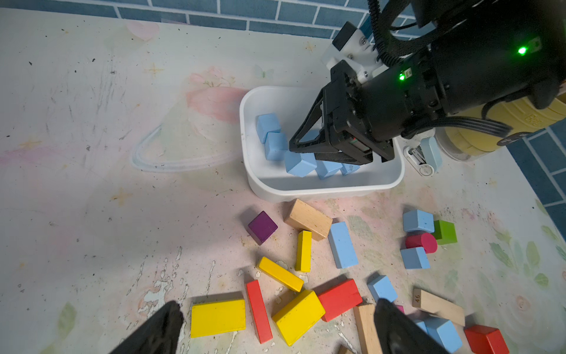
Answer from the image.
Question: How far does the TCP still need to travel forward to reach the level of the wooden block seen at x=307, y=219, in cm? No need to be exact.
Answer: 17

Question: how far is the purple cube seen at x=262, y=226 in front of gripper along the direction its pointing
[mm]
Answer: 150

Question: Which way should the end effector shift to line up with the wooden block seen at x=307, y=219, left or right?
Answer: right

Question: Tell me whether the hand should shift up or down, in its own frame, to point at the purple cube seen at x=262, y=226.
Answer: down

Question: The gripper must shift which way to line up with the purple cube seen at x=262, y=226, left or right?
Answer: left

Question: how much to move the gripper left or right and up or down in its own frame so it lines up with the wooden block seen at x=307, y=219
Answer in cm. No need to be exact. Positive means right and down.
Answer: (4, 7)

